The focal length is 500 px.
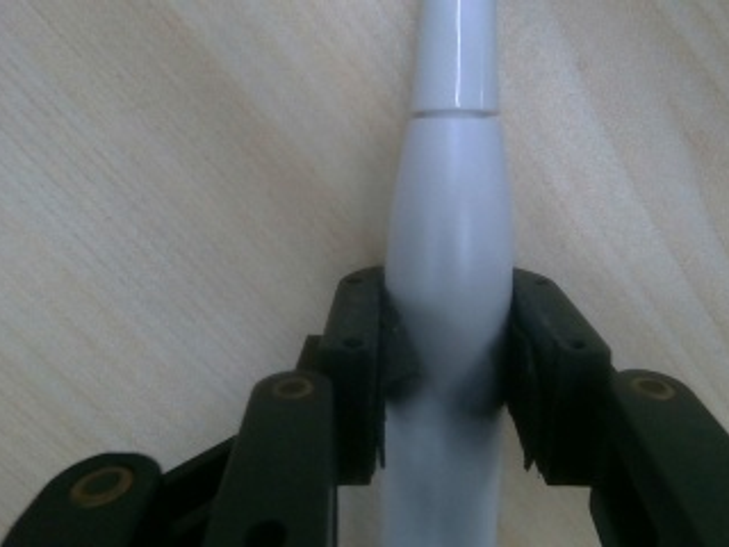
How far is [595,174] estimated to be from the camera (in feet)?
0.348

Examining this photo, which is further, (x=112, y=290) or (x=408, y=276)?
(x=112, y=290)

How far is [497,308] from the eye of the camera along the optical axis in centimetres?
8.3

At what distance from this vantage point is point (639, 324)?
114mm

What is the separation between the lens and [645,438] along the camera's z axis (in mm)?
57

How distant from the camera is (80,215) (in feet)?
0.373

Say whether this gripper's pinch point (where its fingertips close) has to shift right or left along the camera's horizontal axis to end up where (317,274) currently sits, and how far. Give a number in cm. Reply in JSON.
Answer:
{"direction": "left", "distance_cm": 2.6}

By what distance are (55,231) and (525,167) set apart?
0.346ft

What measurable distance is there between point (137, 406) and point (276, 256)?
0.172ft

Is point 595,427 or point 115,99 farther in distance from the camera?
point 115,99

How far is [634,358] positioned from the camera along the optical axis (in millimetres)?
116

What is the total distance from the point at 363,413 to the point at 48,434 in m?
0.098

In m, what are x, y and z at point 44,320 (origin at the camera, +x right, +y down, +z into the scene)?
(-0.075, 0.011, 0.120)

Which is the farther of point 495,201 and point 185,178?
point 185,178

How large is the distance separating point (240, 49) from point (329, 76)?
0.019 metres

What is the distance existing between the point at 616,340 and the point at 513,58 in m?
0.069

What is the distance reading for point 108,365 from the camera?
0.402 ft

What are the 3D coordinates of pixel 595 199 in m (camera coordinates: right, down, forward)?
(0.052, -0.017, 0.107)

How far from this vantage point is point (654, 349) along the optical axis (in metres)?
0.115

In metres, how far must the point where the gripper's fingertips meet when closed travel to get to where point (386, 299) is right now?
0.026

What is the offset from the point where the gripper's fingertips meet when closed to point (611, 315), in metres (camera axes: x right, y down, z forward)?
(0.043, 0.004, 0.002)

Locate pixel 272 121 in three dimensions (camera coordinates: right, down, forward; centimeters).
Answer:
(-1.9, -3.2, 10.7)

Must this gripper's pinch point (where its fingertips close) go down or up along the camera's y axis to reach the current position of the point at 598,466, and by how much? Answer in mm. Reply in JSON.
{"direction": "down", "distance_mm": 22}

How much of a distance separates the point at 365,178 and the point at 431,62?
35 millimetres

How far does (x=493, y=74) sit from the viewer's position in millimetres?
78
